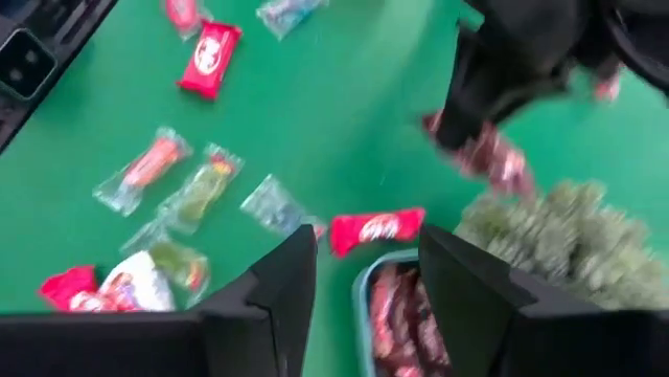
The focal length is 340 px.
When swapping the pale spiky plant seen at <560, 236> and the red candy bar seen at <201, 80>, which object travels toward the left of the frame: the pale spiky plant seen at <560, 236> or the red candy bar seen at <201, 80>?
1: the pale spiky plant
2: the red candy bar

1: the pale spiky plant

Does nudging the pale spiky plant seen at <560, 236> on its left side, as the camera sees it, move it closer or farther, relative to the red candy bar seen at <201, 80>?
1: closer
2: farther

2: farther

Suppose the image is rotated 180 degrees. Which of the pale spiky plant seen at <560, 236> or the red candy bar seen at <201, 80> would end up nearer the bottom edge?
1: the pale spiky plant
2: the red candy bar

2: the red candy bar

